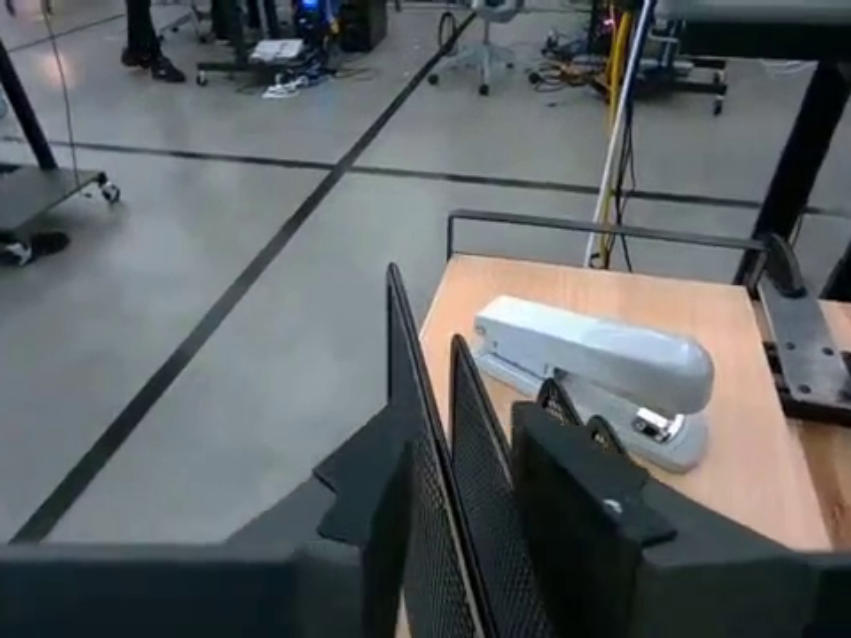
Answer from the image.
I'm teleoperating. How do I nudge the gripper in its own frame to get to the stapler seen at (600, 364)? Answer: Right 7.9 cm; down 5.5 cm; forward 15.3 cm
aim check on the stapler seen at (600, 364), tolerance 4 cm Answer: Nope
